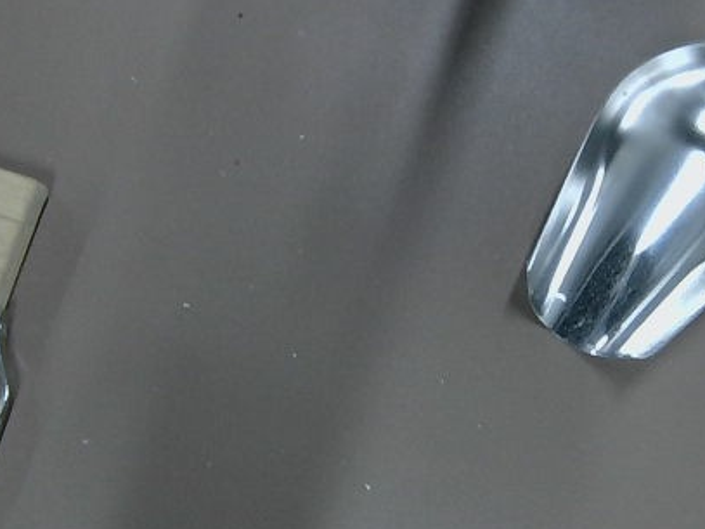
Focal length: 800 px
In this image, is point (276,339) over 80 cm away from the camera? True or false?
Answer:
false
Please tell me the depth of point (369,151) as seen from the camera. Give it in centimeters.
Answer:
From the lens, point (369,151) is about 38.5 cm away.
How far is the metal scoop at (674,226) from where the picture was taken in centimeters?
Answer:
The metal scoop at (674,226) has a depth from the camera of 35.2 cm.
